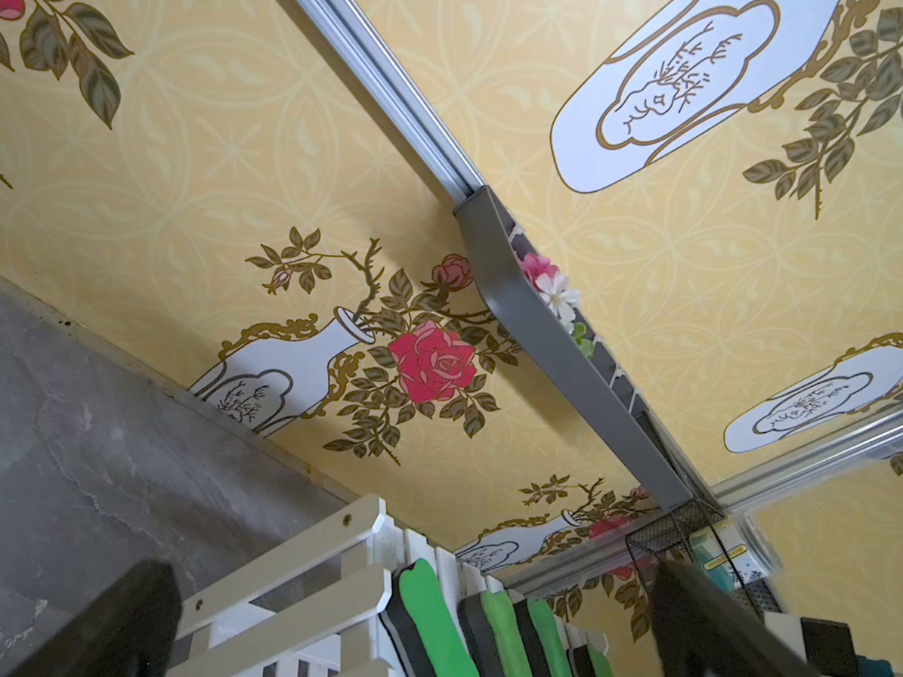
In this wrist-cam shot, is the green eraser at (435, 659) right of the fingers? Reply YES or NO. YES
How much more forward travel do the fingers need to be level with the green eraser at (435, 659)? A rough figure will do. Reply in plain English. The gripper's remaining advance to be level with the green eraser at (435, 659) is 3 inches.
